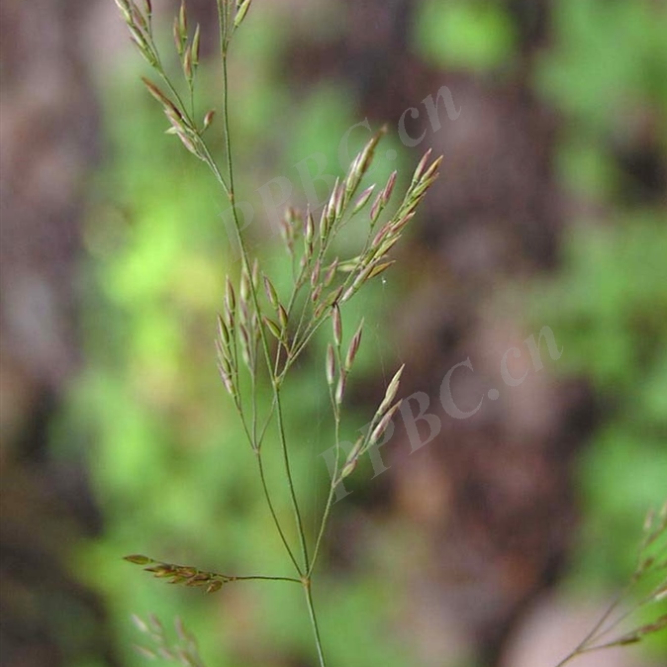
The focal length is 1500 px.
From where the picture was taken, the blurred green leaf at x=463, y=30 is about 32.5 cm away.
